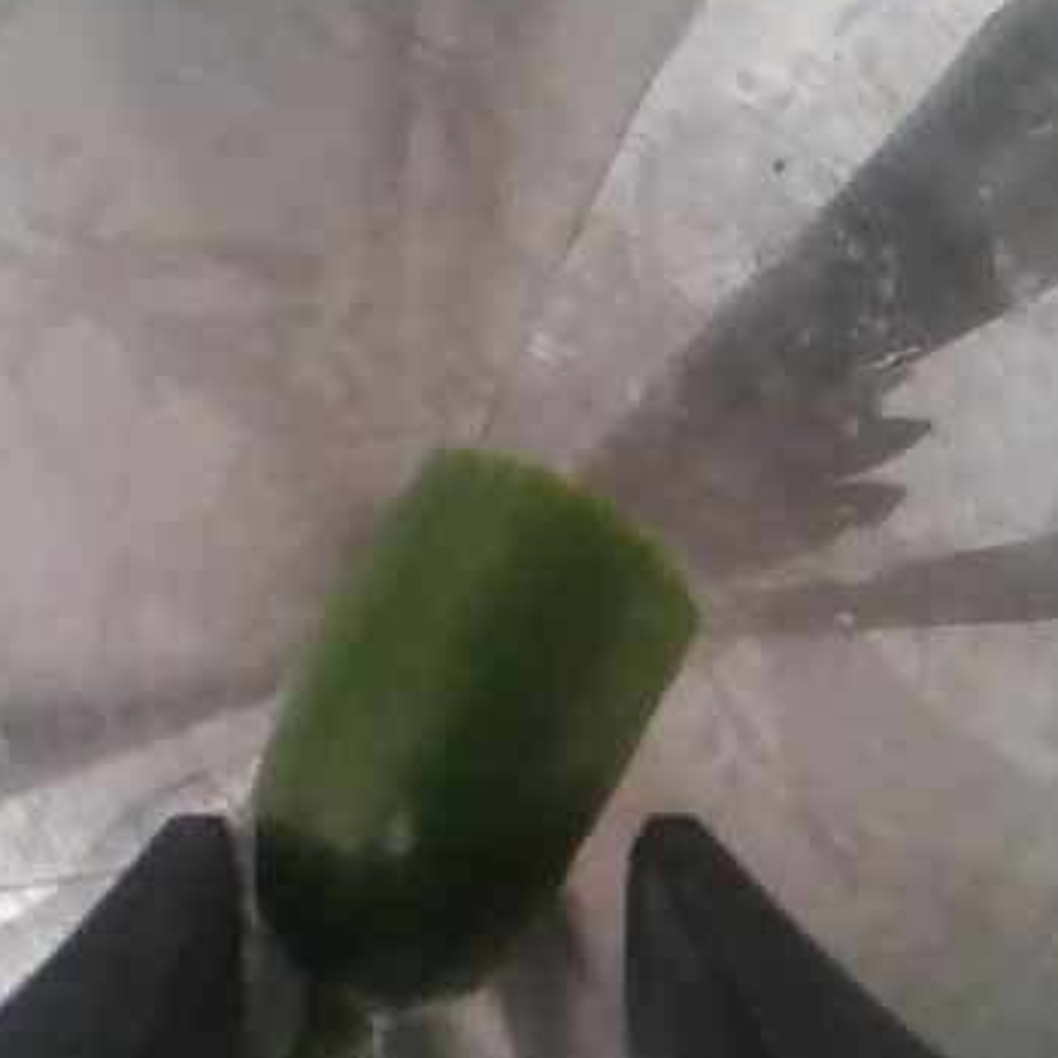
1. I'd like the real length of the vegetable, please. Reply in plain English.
About 0.04 meters, I think.
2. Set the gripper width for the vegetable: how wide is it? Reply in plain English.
About 0.03 meters.
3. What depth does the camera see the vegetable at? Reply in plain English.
That's 0.11 meters.
